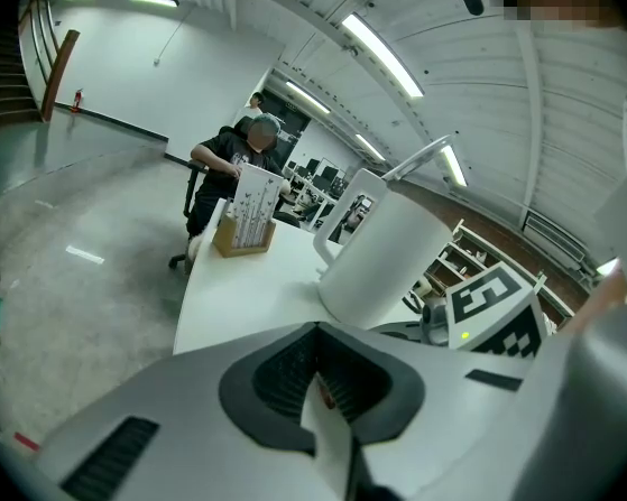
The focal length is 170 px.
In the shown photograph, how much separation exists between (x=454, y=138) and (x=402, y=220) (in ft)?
11.222

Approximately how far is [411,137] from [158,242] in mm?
4612

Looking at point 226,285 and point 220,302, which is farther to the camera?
point 226,285

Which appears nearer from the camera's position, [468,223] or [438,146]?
[438,146]

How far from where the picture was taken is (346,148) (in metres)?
5.163

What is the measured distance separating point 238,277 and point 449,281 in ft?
14.759

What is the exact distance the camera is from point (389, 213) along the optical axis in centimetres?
22.8

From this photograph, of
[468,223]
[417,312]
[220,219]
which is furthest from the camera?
[468,223]

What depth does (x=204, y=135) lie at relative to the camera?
2415 mm

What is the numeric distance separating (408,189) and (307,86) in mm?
4043

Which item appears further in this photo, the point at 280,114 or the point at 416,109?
the point at 280,114

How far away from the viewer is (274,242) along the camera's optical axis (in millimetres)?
384

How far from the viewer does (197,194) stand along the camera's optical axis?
0.776 m

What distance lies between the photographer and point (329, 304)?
0.285 m

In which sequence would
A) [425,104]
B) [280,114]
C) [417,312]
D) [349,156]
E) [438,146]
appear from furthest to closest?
[349,156]
[280,114]
[425,104]
[417,312]
[438,146]

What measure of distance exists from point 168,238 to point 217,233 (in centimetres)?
143.1

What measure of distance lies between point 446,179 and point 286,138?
4.613 metres

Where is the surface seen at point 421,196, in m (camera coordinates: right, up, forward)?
(3.173, 1.565, 4.332)

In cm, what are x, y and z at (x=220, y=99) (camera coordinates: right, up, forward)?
(-167.2, 266.6, 213.5)

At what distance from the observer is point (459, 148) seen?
7.118 feet

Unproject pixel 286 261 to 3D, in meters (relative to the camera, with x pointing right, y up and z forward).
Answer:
(-0.055, -0.023, 0.346)

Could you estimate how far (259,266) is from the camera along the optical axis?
11.24 inches

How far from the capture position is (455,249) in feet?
10.709
